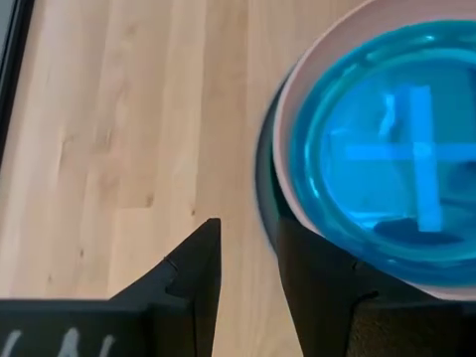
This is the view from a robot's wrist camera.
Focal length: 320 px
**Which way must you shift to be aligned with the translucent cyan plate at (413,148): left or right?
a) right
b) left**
a

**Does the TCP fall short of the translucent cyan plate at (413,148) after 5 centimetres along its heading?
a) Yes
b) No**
a

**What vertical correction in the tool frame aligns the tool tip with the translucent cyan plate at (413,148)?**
up 0.5 centimetres

